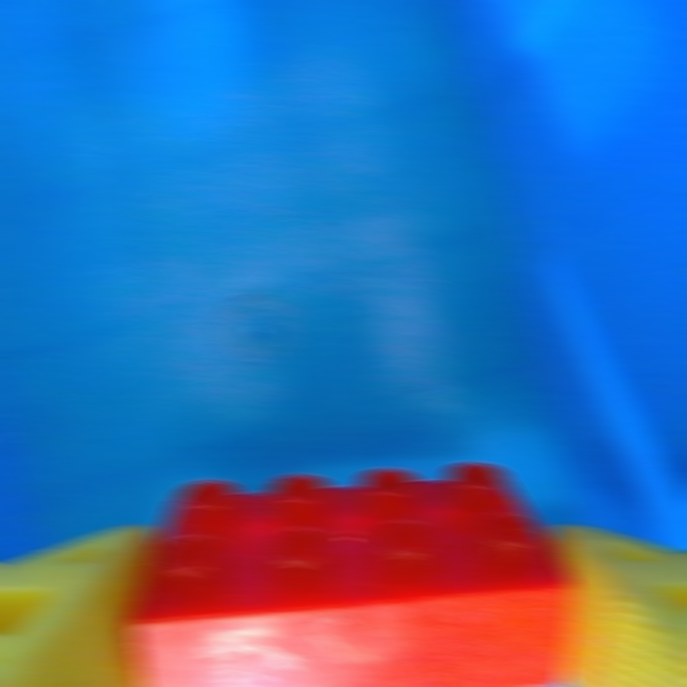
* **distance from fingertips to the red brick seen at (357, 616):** 16 mm.
